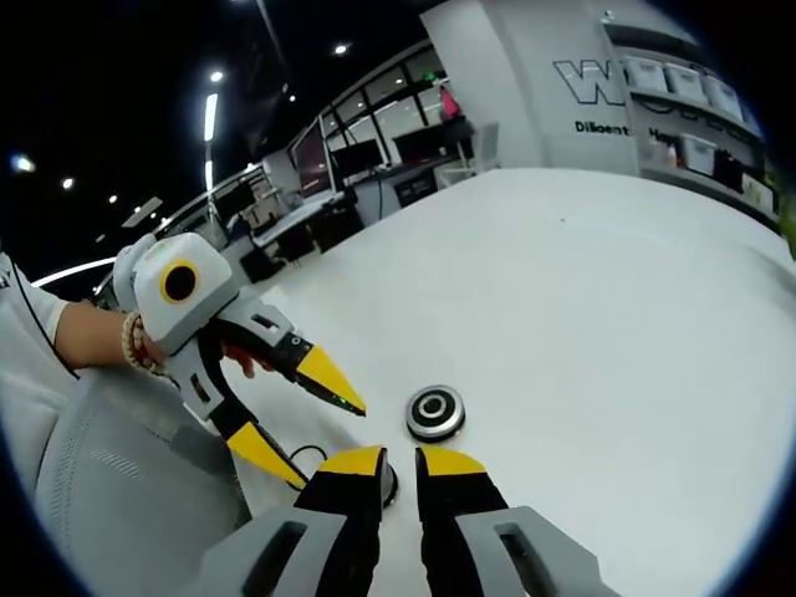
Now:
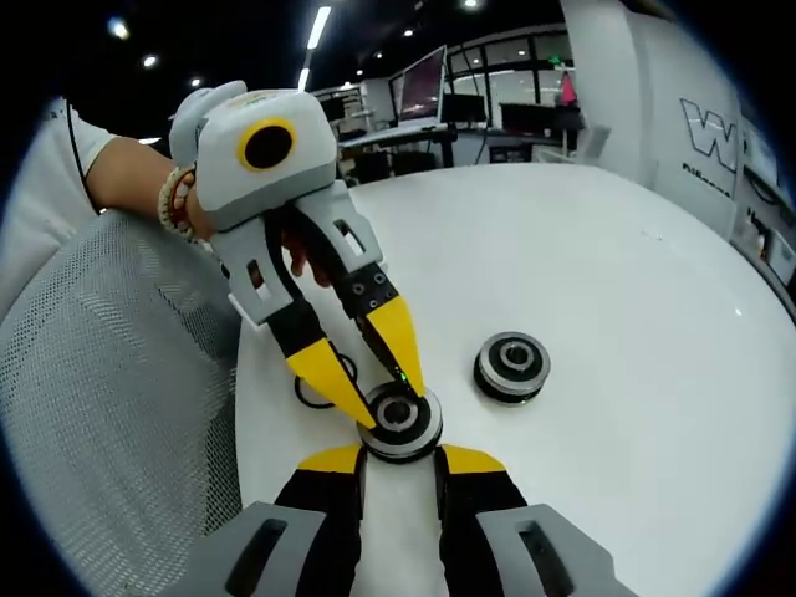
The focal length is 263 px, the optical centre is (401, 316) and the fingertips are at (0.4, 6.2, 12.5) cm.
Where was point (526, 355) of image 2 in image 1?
[440, 403]
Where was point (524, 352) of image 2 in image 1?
[438, 401]
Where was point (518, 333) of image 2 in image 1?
[431, 387]
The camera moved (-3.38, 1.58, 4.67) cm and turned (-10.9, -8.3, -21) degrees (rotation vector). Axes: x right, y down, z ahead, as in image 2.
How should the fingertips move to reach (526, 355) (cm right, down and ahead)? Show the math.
Same point in image 1: (440, 403)
Lens distortion: too large to triangulate
Depth by eye: about 13.2 cm
Right of the camera: about 6.9 cm
Down from the camera: about 2.1 cm
Offset = (right, down, depth) - fingertips = (6.9, 2.1, 13.2) - (0.4, 6.2, 12.5) = (6.5, -4.1, 0.7) cm
Would closing now pinch that exact spot? no
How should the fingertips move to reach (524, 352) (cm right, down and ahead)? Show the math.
Same point in image 1: (438, 401)
Lens distortion: too large to triangulate
Depth by eye: about 13.3 cm
Right of the camera: about 6.8 cm
Down from the camera: about 2.0 cm
Offset = (right, down, depth) - fingertips = (6.8, 2.0, 13.3) - (0.4, 6.2, 12.5) = (6.4, -4.2, 0.8) cm
Would closing now pinch that exact spot? no
